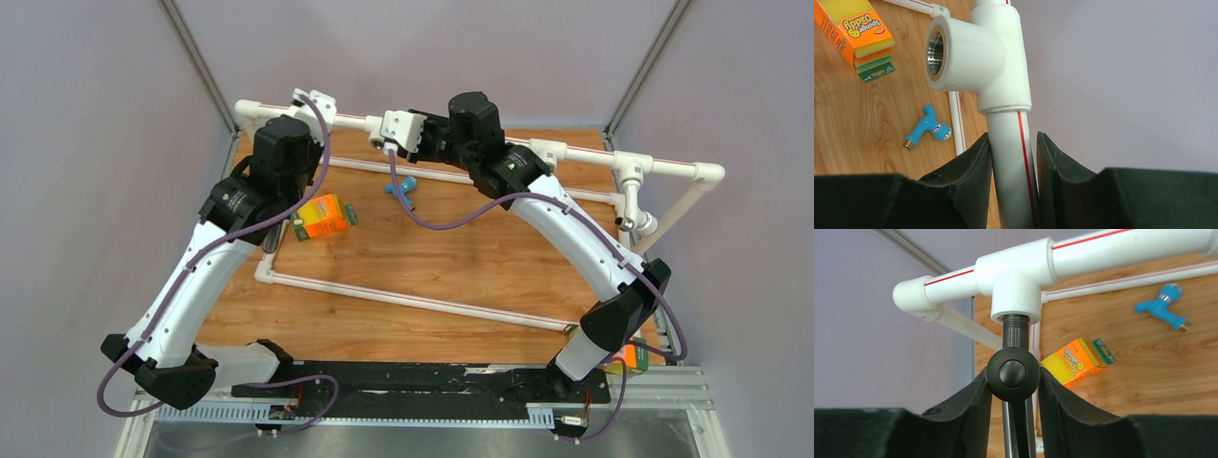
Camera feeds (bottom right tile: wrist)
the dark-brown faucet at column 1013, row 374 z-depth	4 inches
